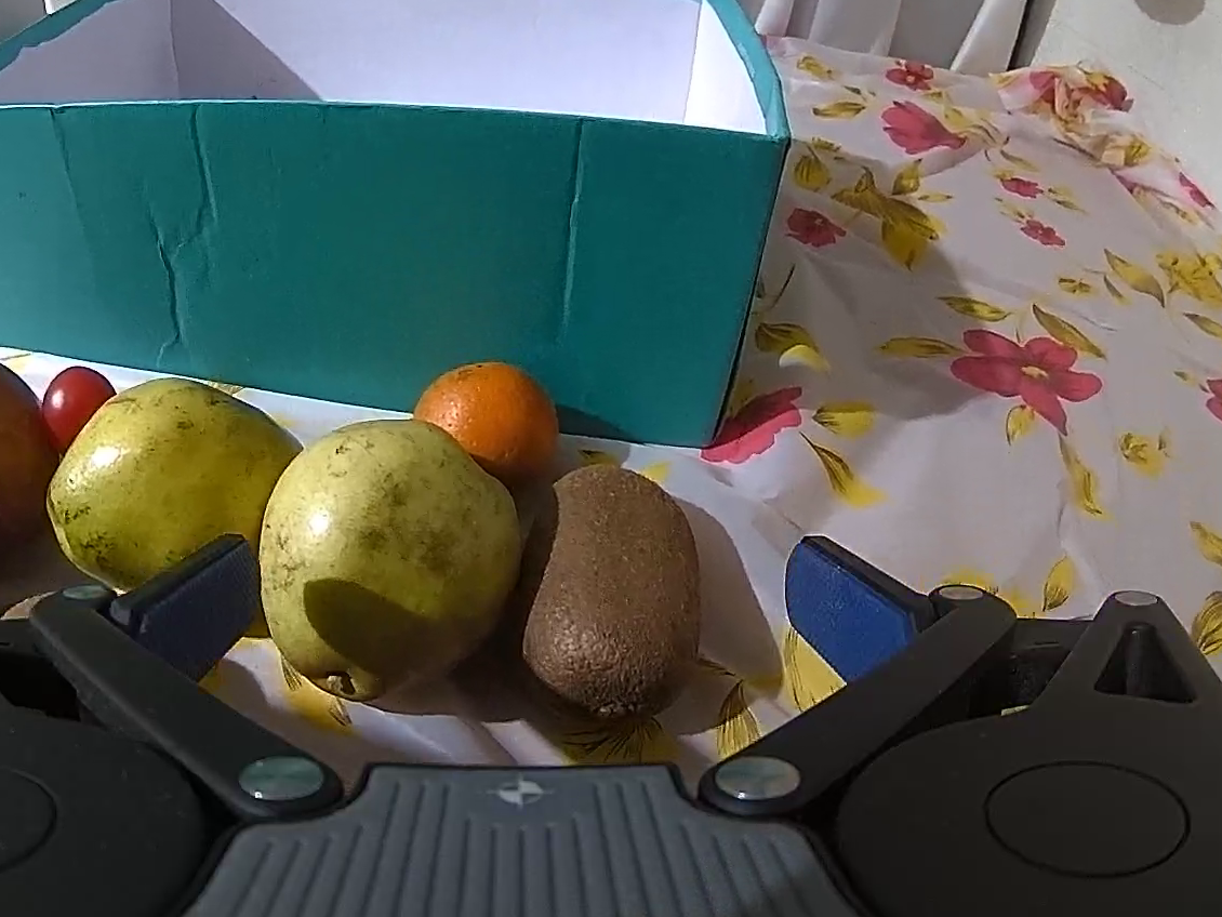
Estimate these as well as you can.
(1) Approaching the kiwi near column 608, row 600 to sweep it over to the small cherry tomato near column 74, row 395: come at it from the left or right, in camera terms?
Solution: right
(2) With only rightward moves allowed in the camera's view, which of the small cherry tomato near column 74, row 395 or the small orange near column 494, row 409 should be moved to close the gap between them?
Solution: the small cherry tomato
(3) If the camera were level and pointing due north, would the teal box near column 344, row 175 be toward the west or east?
Solution: west
(4) Scanned at equal distance, which of the kiwi or the teal box near column 344, row 175 would fill more pixels of a time-of-flight sensor's image?
Solution: the teal box
